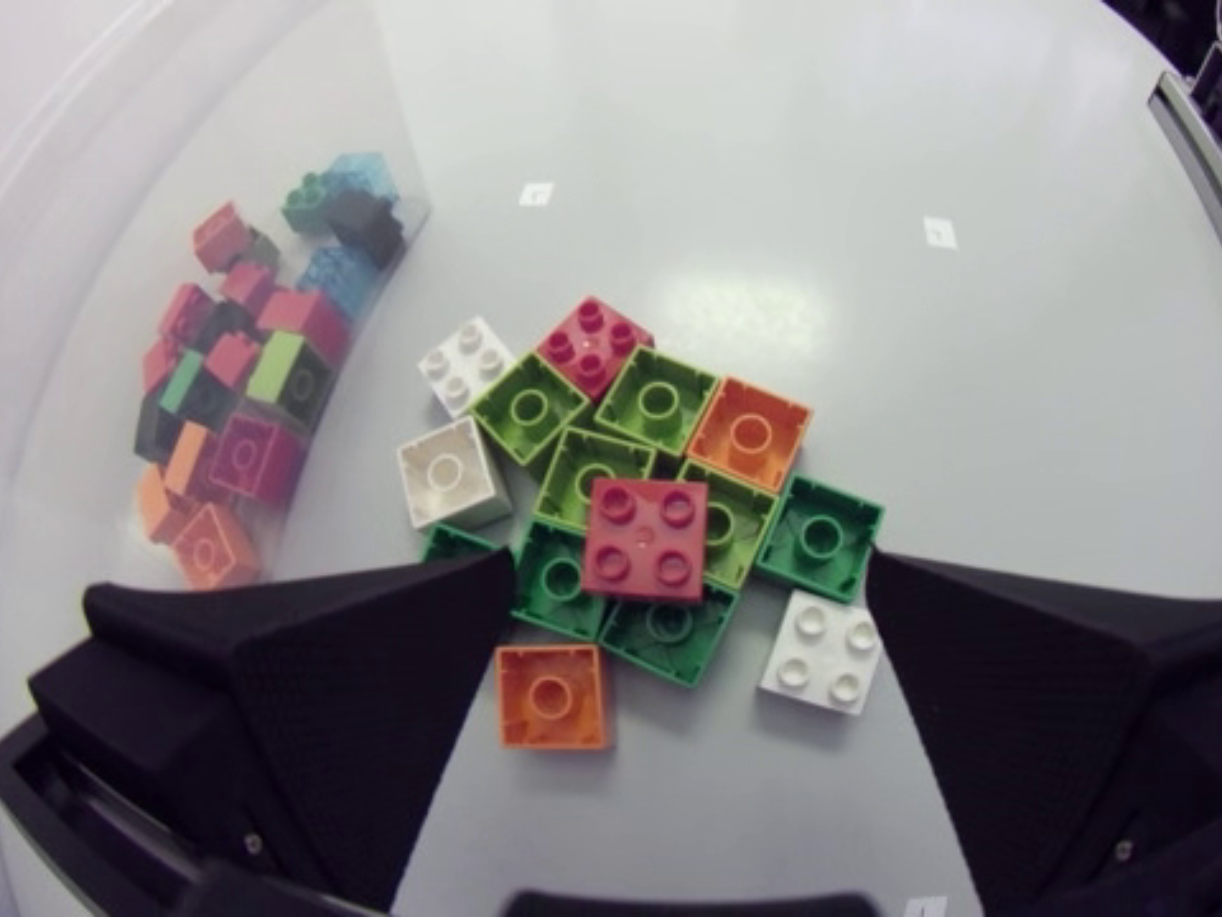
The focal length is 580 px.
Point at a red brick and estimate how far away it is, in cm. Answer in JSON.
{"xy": [645, 538], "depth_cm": 14.7}
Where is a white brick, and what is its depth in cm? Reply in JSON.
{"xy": [821, 648], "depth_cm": 15.6}
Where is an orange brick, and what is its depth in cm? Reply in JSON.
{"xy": [556, 694], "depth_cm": 15.6}
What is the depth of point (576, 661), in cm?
15.9
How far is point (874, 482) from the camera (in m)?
0.196
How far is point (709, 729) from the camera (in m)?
0.164
